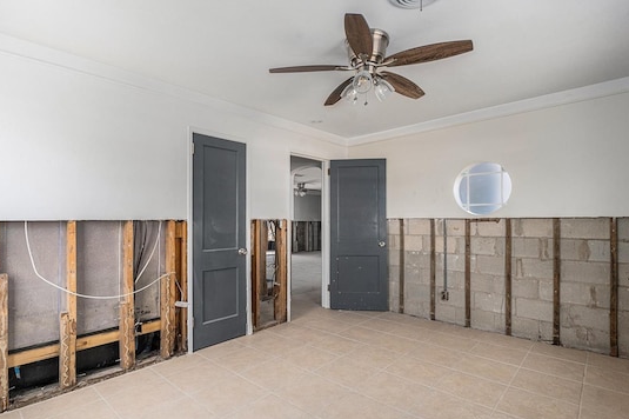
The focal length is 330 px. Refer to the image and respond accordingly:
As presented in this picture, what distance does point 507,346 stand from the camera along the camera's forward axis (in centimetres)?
358

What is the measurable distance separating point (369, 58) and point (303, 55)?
2.17 feet

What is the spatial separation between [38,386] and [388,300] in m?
4.12

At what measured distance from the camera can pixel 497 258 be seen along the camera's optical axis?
4081 millimetres

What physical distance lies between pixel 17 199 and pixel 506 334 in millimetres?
5019

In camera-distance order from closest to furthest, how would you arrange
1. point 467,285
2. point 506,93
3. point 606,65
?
point 606,65
point 506,93
point 467,285

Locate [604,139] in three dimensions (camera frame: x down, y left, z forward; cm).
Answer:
(-71, -296, 345)

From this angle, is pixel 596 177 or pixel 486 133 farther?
pixel 486 133

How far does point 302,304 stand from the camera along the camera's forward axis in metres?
5.44

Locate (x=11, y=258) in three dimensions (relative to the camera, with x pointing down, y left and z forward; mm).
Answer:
(378, 2325, 2519)

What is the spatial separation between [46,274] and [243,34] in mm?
2460

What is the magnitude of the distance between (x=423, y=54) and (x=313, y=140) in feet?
9.22

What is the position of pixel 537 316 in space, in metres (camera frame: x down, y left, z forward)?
(1.22, -2.55, 3.78)

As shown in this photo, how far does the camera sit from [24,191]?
8.31ft

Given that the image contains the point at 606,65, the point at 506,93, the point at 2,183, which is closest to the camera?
the point at 2,183

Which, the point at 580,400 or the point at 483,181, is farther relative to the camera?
the point at 483,181

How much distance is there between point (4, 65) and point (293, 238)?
40.1 ft

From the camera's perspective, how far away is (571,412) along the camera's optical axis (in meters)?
2.33

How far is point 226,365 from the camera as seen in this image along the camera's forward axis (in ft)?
10.1

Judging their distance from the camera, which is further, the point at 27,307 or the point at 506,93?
the point at 506,93

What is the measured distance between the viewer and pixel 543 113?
12.5ft

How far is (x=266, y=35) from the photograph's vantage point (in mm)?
2500

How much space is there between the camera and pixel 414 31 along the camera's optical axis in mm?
2433
